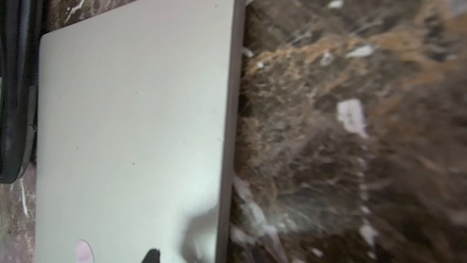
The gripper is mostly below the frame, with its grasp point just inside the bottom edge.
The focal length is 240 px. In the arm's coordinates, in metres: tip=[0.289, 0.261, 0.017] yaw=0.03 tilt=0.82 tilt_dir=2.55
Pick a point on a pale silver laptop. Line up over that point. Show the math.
Pale silver laptop: at (140, 71)
Going straight down, the gripper lands at: (209, 258)
Gap right in the image ≈ -0.044 m
Gap up in the image ≈ 0.075 m
Image right, in the arm's axes = (cos(yaw), sin(yaw)) = (cos(0.03), sin(0.03)) = (1.000, 0.030)
Image up, in the arm's axes = (-sin(yaw), cos(yaw)) = (-0.030, 1.000)
Move = gap right × image right + gap up × image up = -0.044 × (1.000, 0.030) + 0.075 × (-0.030, 1.000) = (-0.046, 0.074) m
New position = tip + move = (0.289, 0.261) + (-0.046, 0.074) = (0.243, 0.335) m
Distance to move = √((-0.046)² + 0.074²) = 0.087 m
Already lined up (within 0.02 m)? 0.087 ≥ 0.02, so no
